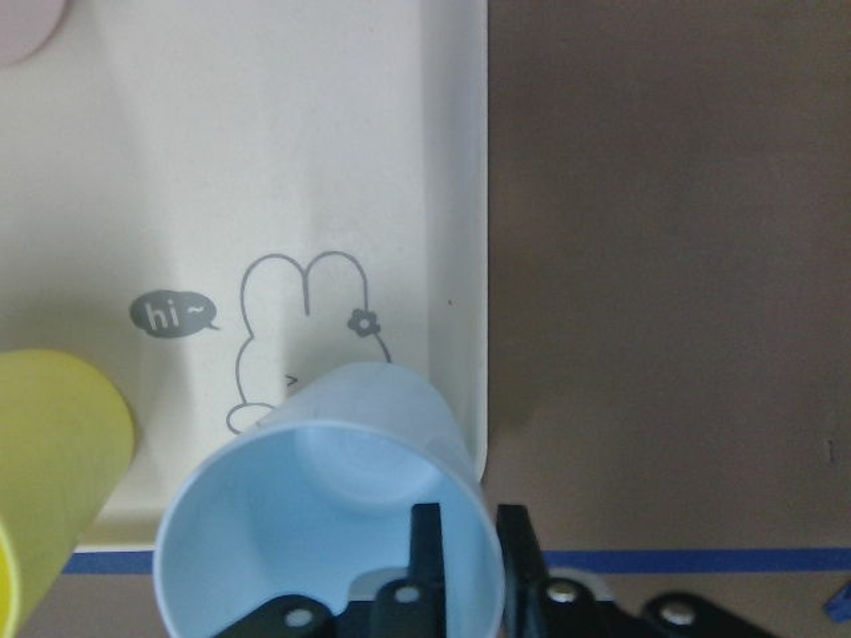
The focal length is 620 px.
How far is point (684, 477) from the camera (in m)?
0.22
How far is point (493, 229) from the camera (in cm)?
20.3
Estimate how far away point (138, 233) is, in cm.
19.9
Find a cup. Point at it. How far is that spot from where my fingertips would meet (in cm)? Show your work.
Where the fingertips would meet: at (476, 542), depth ≈ 16.0 cm
Cup: at (297, 508), depth ≈ 20.3 cm
Forward = object depth − fingertip depth = 20.3 − 16.0 = 4.3 cm
Right of the fingertips ≈ -5.6 cm
Down from the fingertips ≈ 0.4 cm
Straight-line distance = √(forward² + right² + down²) = √(4.3² + (-5.6)² + 0.4²) = 7.1 cm
